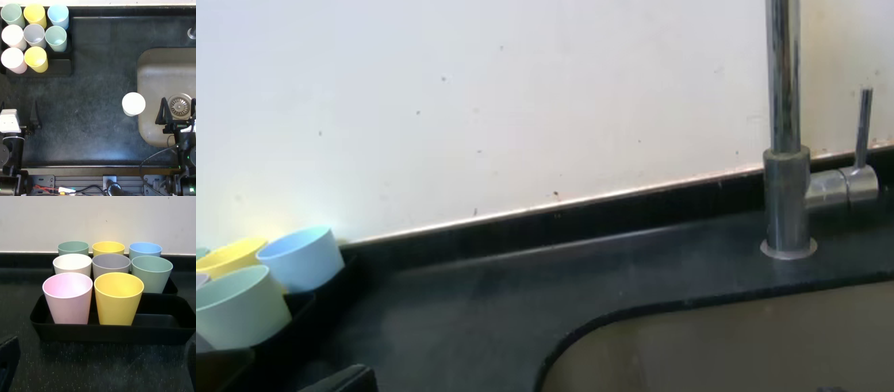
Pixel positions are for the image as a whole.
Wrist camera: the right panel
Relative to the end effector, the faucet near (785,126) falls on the right.
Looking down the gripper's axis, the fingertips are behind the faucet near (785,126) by 27 centimeters.
